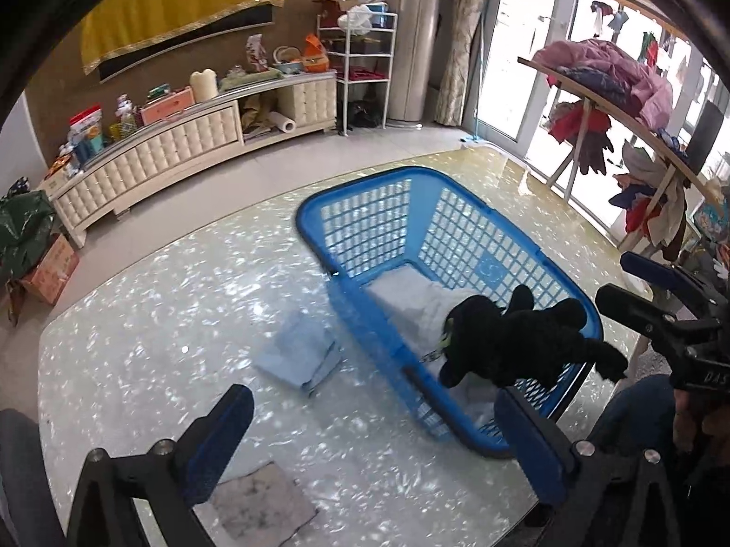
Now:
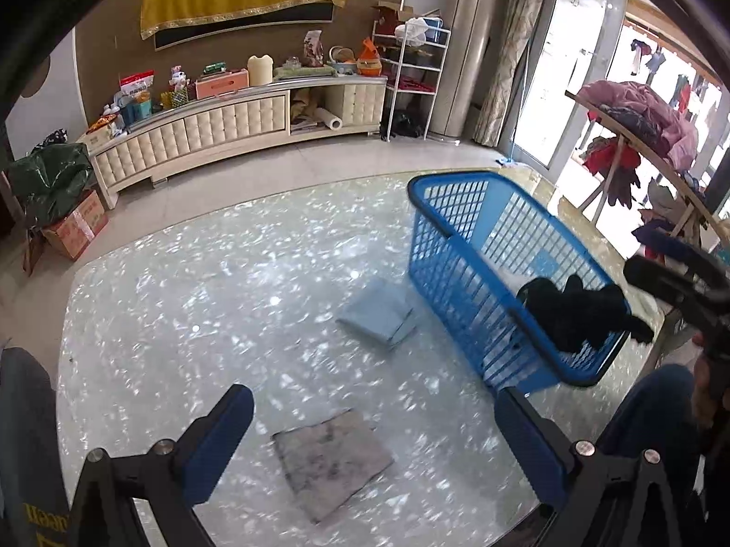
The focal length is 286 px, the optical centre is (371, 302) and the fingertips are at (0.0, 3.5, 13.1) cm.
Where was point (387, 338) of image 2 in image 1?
[300, 384]
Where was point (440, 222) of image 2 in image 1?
[324, 256]
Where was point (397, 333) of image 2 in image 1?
[317, 374]
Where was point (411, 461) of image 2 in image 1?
[341, 509]
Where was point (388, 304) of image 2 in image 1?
[306, 341]
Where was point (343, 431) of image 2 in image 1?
[265, 485]
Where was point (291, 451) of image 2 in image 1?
[223, 502]
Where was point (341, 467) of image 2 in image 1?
[270, 517]
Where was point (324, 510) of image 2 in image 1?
out of view
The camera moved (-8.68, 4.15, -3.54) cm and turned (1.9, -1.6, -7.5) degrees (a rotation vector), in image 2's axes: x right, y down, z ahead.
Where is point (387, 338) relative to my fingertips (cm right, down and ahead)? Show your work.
Match in image 1: (300, 384)
Lens distortion: small
Corrected for the turn = (300, 384) rotated by (-1.9, 1.6, 7.5) degrees = (297, 384)
Shift in x = 297 − 387 = -90 px
Pixels from centre = 297 − 371 = -74 px
Depth = (focal length × move right − pixels from centre × move ahead) ÷ shift = (286 × (-8.68) − (-74) × (-3.54)) ÷ (-90) = (-2482.48 − 261.96) ÷ (-90) = -2744.44 ÷ (-90) = 30.5 cm
Right of the camera = (x − centre x) × depth ÷ focal length = (387 − 371) × 30.5 ÷ 286 = 1.7 cm
Down from the camera = (y − centre y) × depth ÷ focal length = (338 − 302) × 30.5 ÷ 286 = 3.8 cm
From the fingertips = (right, down, depth) − fingertips = (1.7, 3.8, 30.5) − (0.0, 3.5, 13.1) = (1.7, 0.3, 17.4) cm
Is that point where the fingertips would close? no
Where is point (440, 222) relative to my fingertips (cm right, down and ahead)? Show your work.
Match in image 1: (324, 256)
Lens distortion: small
Corrected for the turn = (324, 256) rotated by (-1.9, 1.6, 7.5) degrees = (338, 261)
Shift in x = 338 − 440 = -102 px
Pixels from centre = 338 − 371 = -33 px
Depth = (focal length × move right − pixels from centre × move ahead) ÷ shift = (286 × (-8.68) − (-33) × (-3.54)) ÷ (-102) = (-2482.48 − 116.82) ÷ (-102) = -2599.3 ÷ (-102) = 25.5 cm
Right of the camera ≈ 6.5 cm
Down from the camera ≈ -7.5 cm
From the fingertips = (right, down, depth) − fingertips = (6.5, -7.5, 25.5) − (0.0, 3.5, 13.1) = (6.5, -11.0, 12.4) cm
Is that point where the fingertips would close? no
